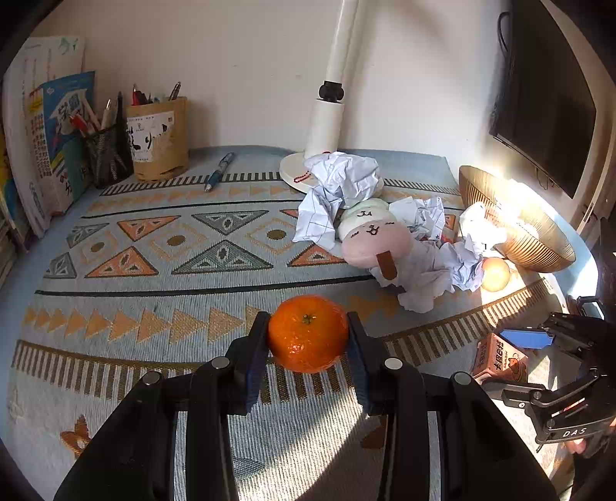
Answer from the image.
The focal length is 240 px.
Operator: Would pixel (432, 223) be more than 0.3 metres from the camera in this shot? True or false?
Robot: False.
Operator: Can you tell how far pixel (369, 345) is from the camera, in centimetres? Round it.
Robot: 9 centimetres.
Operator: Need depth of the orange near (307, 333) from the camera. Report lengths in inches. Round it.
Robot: 4 inches.
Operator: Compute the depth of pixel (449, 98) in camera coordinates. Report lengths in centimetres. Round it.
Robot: 36 centimetres.
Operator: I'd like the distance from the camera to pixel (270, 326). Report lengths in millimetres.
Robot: 104 millimetres.
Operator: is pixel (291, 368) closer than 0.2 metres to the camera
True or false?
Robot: True.
